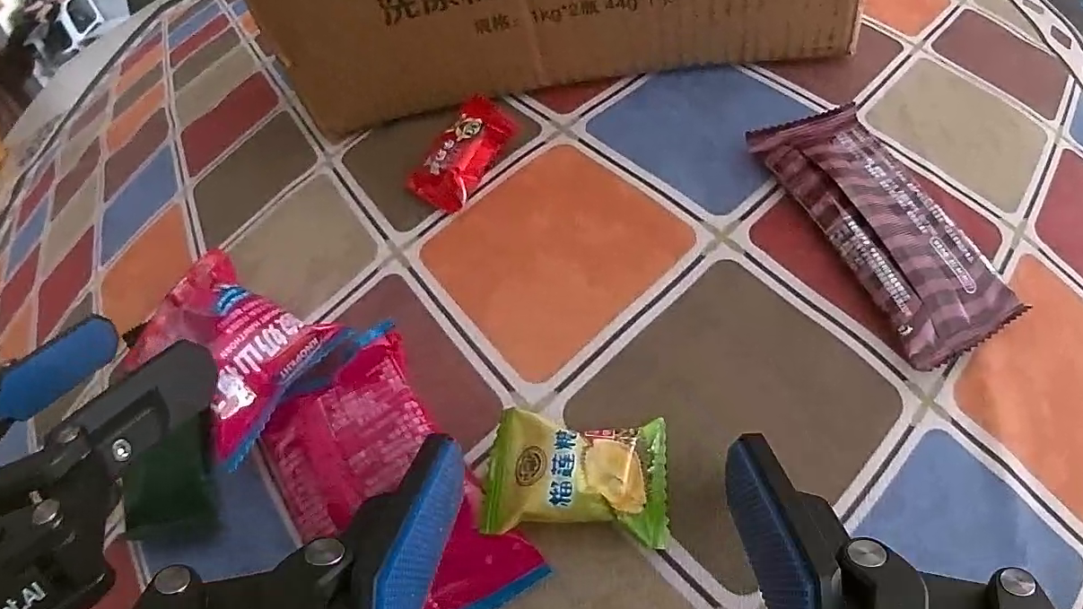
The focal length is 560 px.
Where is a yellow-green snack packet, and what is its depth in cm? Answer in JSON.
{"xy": [548, 472], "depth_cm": 11.3}
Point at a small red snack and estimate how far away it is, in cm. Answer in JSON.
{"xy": [463, 152], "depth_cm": 18.0}
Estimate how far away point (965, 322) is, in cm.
12.6
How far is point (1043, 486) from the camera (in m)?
0.104
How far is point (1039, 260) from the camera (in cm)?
13.8
